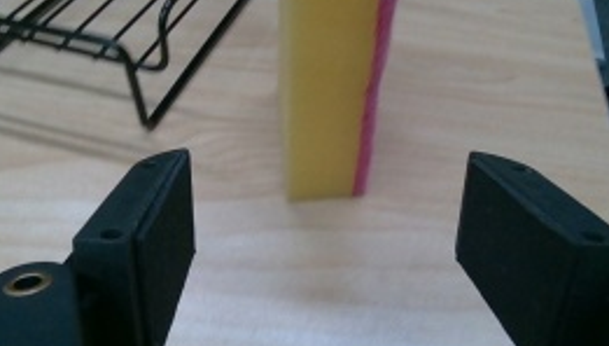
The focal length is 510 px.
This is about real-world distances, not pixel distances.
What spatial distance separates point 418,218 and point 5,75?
20.8 centimetres

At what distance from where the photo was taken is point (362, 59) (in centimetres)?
14.8

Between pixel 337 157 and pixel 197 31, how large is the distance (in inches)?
5.32

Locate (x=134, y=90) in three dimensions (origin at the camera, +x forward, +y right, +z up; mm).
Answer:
(198, -68, 33)

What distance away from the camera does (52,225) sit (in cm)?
18.6

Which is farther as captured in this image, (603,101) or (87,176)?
(603,101)

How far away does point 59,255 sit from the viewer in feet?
0.58

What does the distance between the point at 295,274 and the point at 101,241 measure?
4.50 inches

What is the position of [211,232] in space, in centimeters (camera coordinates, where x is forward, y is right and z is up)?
(18.5, -3.4, -2.2)

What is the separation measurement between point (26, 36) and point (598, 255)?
0.21 meters

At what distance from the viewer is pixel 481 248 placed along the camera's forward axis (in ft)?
0.30

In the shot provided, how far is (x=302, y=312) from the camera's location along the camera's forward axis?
0.17 m

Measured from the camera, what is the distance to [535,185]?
85mm

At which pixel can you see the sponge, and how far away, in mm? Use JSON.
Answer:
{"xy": [339, 43], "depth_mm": 143}

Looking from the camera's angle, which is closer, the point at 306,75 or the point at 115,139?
the point at 306,75

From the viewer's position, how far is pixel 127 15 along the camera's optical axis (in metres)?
0.28

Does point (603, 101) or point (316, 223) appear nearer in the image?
point (316, 223)

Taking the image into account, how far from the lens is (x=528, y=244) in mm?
78
